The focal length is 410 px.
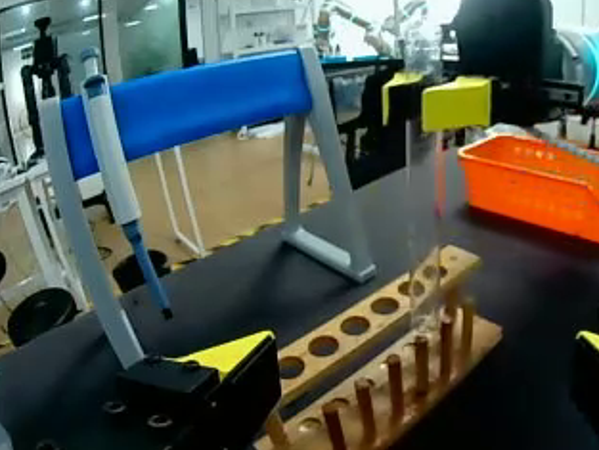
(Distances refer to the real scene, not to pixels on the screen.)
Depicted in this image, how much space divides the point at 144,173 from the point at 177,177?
1.743 ft

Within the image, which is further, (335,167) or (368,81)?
(368,81)

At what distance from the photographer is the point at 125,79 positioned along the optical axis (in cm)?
519.2

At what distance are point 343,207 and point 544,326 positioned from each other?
0.837 ft

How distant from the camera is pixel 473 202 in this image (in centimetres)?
60.1

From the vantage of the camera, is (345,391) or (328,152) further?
(328,152)

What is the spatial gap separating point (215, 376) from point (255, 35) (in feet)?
16.441

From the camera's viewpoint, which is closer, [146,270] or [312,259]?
[146,270]

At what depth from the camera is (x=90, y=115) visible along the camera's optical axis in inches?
11.44

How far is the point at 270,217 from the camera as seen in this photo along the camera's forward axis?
8.398 ft

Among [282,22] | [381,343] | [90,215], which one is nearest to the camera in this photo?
[381,343]

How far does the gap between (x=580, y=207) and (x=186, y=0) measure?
241.78 inches

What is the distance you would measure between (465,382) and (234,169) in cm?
337.5

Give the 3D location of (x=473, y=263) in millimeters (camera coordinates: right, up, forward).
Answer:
(150, -36, 332)

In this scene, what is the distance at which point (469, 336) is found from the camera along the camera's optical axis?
31.5 cm

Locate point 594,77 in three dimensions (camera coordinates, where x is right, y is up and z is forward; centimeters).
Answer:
(26.7, 13.8, 28.6)

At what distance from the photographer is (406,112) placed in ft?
0.669

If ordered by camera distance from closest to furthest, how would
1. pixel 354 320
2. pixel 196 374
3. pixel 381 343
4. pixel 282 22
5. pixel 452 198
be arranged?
pixel 196 374
pixel 354 320
pixel 381 343
pixel 452 198
pixel 282 22

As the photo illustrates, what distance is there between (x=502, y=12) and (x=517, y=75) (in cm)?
4.8

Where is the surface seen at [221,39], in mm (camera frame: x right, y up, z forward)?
(-1063, 2154, 4502)

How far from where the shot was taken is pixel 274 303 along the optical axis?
47.2 centimetres

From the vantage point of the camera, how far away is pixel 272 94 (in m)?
0.406

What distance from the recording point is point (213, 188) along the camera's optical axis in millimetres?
3196
